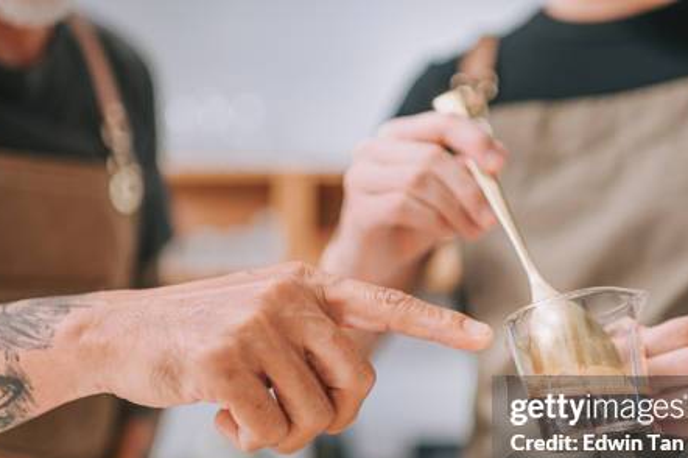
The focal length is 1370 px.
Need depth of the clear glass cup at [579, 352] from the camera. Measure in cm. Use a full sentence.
Seen from the camera, the clear glass cup at [579, 352] lies at a depth of 64.2 cm.
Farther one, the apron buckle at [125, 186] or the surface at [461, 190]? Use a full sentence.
Between the apron buckle at [125, 186] and the surface at [461, 190], the one lying at greater depth is the apron buckle at [125, 186].
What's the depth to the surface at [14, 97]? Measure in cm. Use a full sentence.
Along the camera's viewing axis, the surface at [14, 97] is 96.1 cm out.
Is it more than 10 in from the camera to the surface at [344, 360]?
yep
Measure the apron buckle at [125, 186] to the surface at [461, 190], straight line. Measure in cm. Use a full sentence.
The Euclidean distance from the apron buckle at [125, 186] to the surface at [461, 190] measures 36.8 cm.
